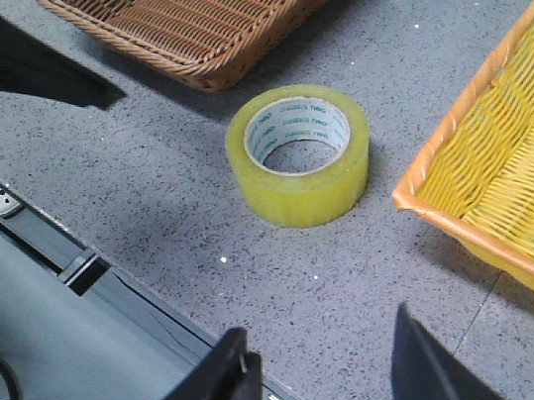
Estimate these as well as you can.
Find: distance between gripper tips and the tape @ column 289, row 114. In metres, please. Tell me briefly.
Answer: I'd put it at 0.319 metres.
